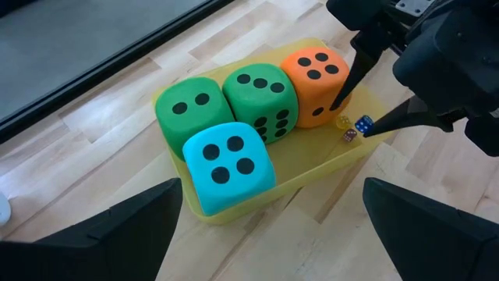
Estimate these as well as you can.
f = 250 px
Which side of the image would the yellow tray at (312, 159) move toward on its way to the teal die at (228, 165), the left or the right?
A: left
B: right
A
Is the dice broader than 20 cm?
A: Yes
B: No
B
So in this shot, is the teal die at (228, 165) right or left of the orange die at (316, 75)?
A: right
B: left
B
Imagine sliding the teal die at (228, 165) to where the dice at (259, 100) is: how far left/right, up/down and forward/back does it go, by the camera's axes?
A: left: 3.1 cm, down: 7.0 cm, forward: 4.8 cm
B: right: 3.1 cm, down: 7.0 cm, forward: 4.8 cm
C: right: 3.1 cm, up: 7.0 cm, forward: 4.8 cm
D: left: 3.1 cm, up: 7.0 cm, forward: 4.8 cm
C
Image question: is the orange die at (316, 75) up or down from the teal die at (228, 165)?
A: down
B: up
B
Should the yellow tray at (312, 159) go down or up in the frame in order to reach the orange die at (316, 75)?
A: down
B: up
B
